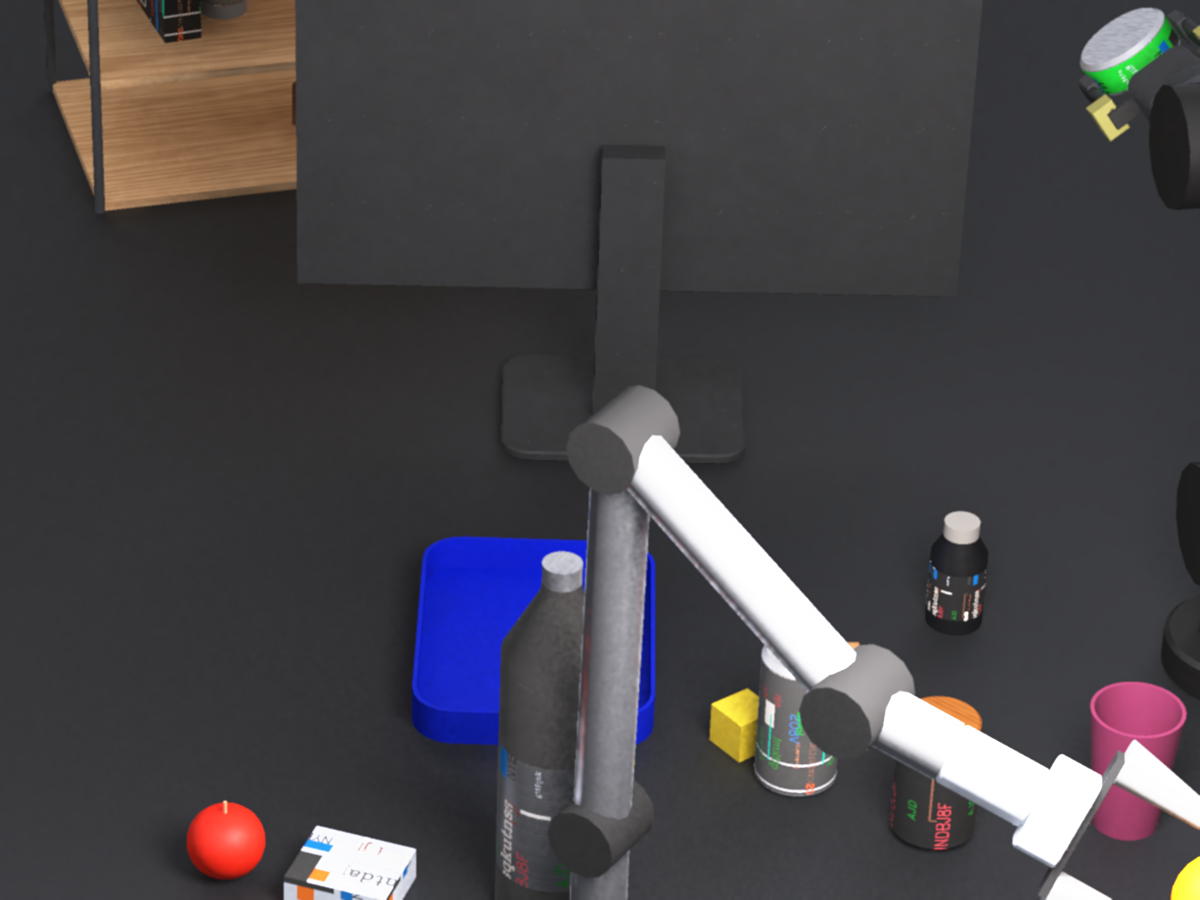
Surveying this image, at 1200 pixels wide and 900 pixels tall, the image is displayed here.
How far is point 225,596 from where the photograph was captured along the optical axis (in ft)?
11.868

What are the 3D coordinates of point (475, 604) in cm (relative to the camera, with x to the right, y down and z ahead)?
(-10.6, 13.1, 361.4)

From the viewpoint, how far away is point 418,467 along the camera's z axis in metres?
3.797

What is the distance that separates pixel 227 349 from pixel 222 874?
808 mm

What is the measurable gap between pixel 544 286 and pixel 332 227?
0.197 metres

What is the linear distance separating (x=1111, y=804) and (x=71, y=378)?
1.101 meters

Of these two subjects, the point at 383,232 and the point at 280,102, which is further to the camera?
the point at 280,102

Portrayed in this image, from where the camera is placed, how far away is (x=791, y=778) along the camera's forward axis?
339.0cm

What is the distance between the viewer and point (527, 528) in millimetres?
3720

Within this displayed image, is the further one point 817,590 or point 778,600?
point 817,590

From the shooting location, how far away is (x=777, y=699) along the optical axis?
3357mm

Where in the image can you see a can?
(1127, 48)

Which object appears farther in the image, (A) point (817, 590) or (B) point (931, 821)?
(A) point (817, 590)

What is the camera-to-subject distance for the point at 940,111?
12.200ft

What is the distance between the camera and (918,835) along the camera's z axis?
10.957ft

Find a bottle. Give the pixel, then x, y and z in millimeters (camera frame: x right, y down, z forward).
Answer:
(957, 577), at (300, 107, 3570)

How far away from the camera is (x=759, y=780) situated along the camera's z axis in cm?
341.4

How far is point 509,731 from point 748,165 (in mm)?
762

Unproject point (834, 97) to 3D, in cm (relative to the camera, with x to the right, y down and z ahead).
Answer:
(20.4, -30.7, 371.0)
